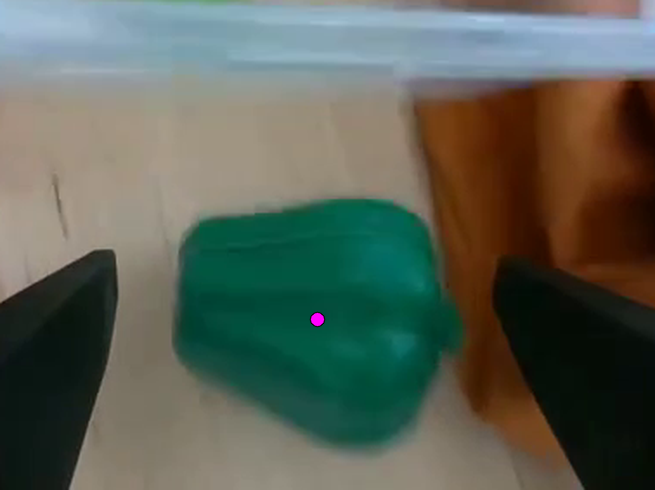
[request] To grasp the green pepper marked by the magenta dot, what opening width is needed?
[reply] About 2.1 inches
